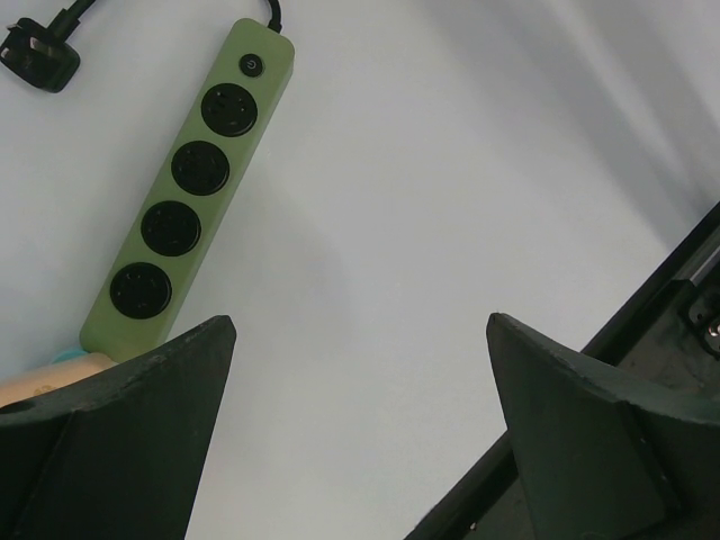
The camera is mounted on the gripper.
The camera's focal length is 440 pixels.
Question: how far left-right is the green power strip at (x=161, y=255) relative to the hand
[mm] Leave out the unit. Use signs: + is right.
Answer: -132

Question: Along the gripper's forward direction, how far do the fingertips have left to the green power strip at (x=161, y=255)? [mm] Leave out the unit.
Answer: 113

